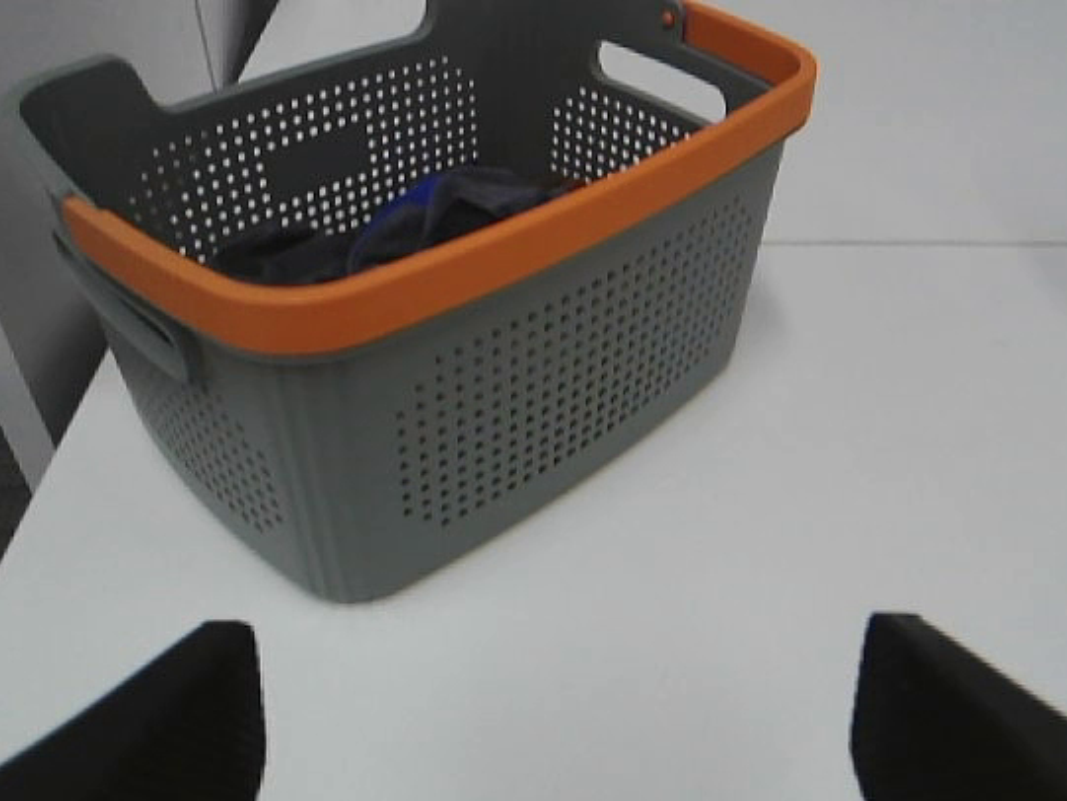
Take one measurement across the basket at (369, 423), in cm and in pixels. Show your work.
Physical size ≈ 35.5 cm
Opposite edges: (113, 350), (760, 236)
Size in the image = √((760 − 113)² + (350 − 236)²) = 657 px
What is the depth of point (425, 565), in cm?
49.5
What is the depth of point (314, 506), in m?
0.432
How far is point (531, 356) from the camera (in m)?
0.455
